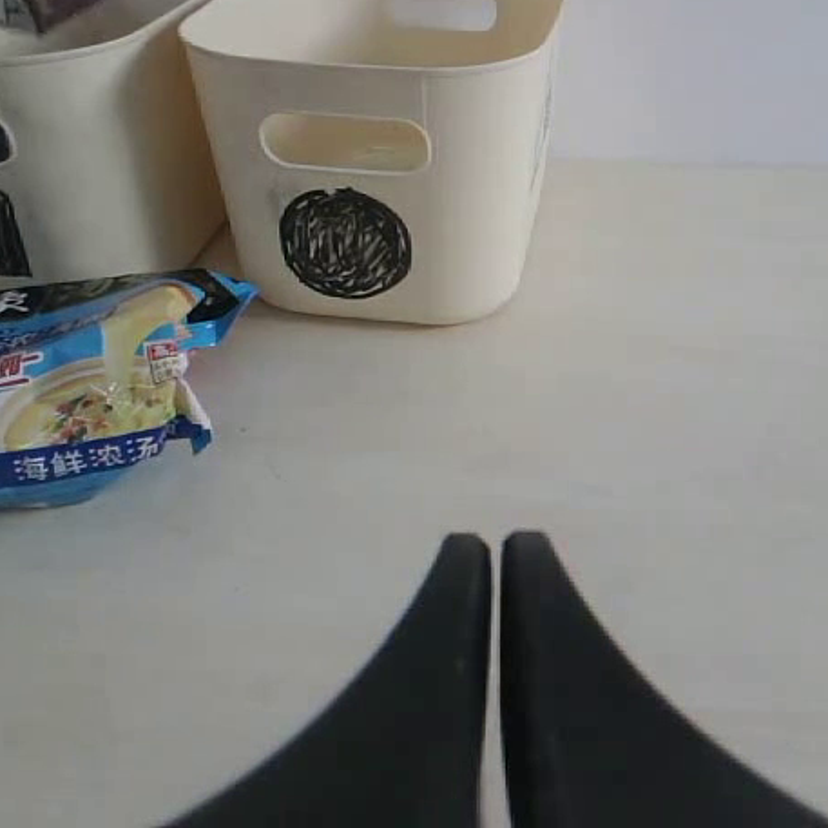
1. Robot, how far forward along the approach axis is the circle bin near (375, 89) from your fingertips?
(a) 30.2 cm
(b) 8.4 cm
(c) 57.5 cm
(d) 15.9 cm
(a) 30.2 cm
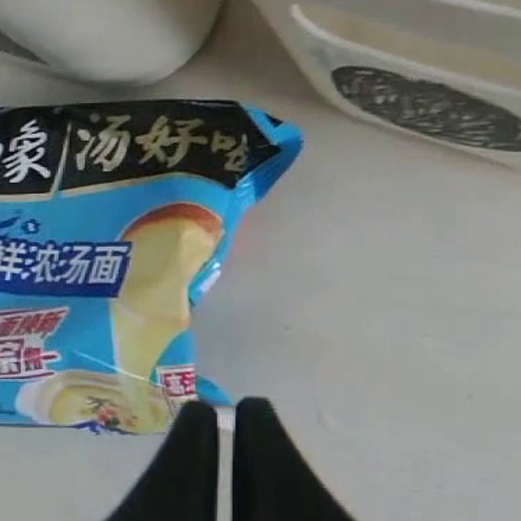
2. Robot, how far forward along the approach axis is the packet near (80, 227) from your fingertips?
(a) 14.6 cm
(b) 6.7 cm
(a) 14.6 cm
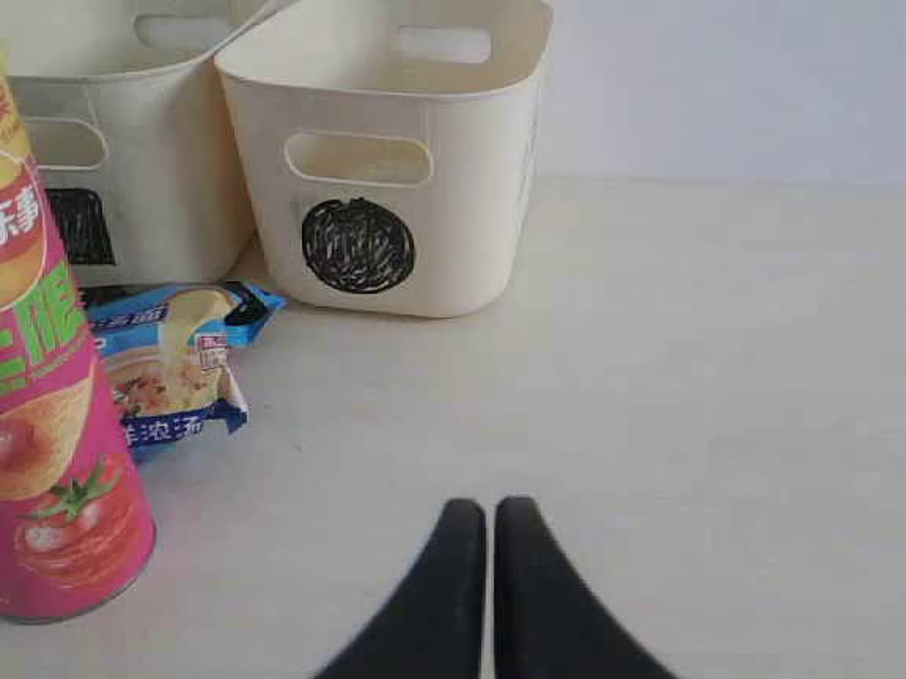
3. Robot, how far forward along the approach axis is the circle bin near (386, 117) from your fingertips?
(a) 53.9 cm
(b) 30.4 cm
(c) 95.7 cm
(b) 30.4 cm
